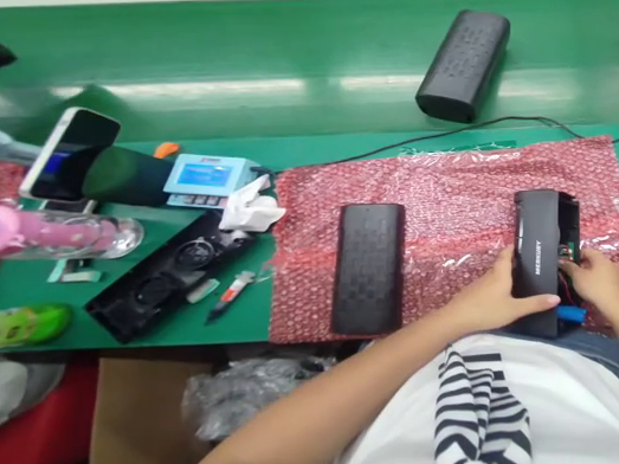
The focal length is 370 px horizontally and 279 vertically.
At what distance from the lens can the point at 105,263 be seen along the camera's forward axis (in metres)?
0.784

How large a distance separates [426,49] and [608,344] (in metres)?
0.667

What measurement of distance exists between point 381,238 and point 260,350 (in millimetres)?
622

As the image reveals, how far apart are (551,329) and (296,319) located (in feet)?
1.170

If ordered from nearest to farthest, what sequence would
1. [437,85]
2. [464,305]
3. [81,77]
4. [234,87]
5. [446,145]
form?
[464,305]
[437,85]
[446,145]
[234,87]
[81,77]

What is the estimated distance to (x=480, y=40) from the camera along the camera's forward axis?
46.4 centimetres

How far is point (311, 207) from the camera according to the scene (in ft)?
2.089

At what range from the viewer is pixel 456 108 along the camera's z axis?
499 mm

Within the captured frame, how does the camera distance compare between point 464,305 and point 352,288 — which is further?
point 352,288

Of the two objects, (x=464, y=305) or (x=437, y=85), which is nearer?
(x=464, y=305)

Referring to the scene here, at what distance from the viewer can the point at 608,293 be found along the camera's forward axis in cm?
36.7

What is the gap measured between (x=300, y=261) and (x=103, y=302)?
0.279 meters

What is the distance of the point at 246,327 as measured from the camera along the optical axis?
2.163ft

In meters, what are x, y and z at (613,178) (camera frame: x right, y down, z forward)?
(0.433, -0.090, 0.443)

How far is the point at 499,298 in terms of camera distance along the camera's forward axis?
0.386m

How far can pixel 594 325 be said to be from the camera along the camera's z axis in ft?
1.454

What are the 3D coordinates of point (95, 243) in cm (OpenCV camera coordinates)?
(-27.0, 0.8, 71.1)

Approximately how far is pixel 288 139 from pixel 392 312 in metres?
0.418

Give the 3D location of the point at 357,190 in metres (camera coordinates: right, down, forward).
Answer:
(0.066, -0.082, 0.610)

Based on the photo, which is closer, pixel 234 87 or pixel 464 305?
pixel 464 305

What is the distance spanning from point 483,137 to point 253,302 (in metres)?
0.472

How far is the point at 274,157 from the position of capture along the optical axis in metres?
0.724

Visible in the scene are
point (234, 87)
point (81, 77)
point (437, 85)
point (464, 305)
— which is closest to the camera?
point (464, 305)
